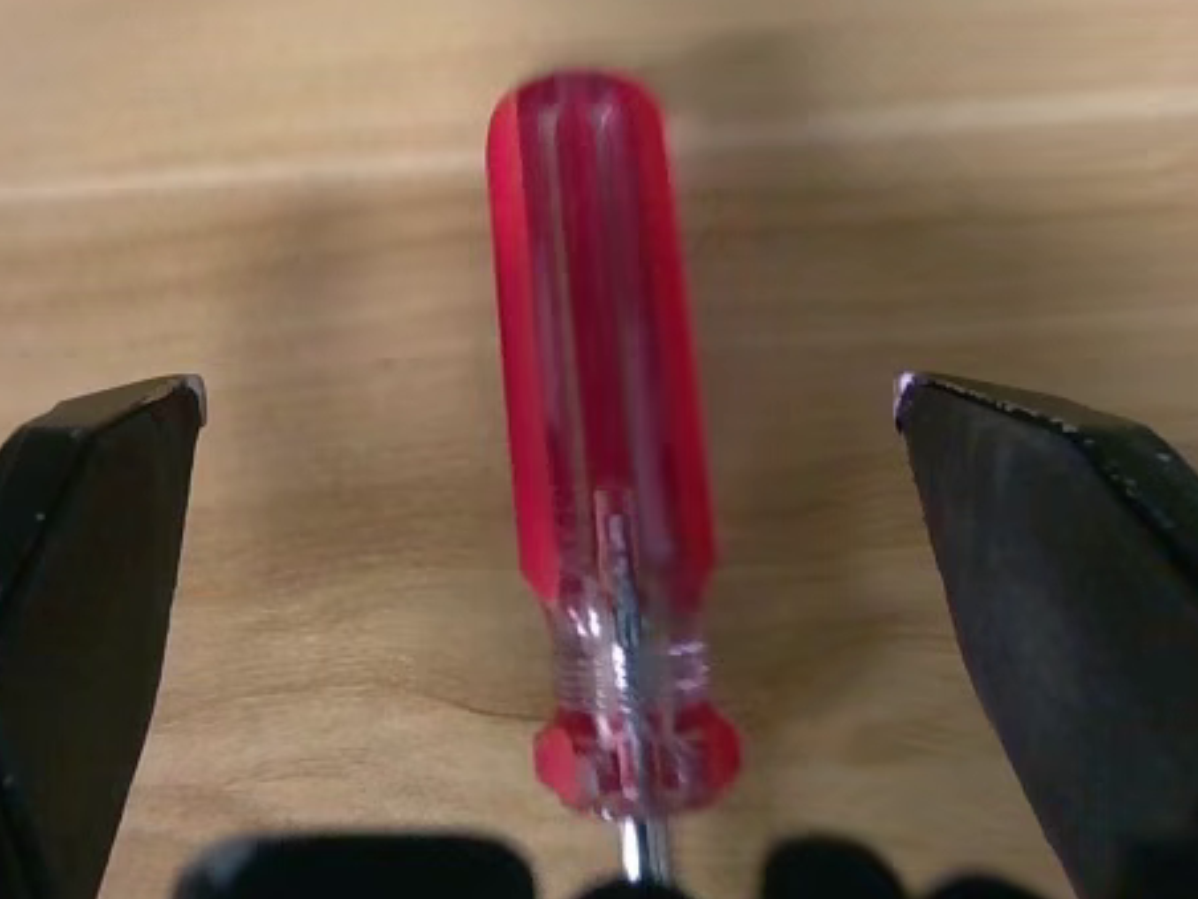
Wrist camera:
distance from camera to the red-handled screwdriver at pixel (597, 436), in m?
0.115 m
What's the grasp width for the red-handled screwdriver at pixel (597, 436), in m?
0.021 m
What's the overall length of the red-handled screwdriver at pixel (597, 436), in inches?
3.3 in
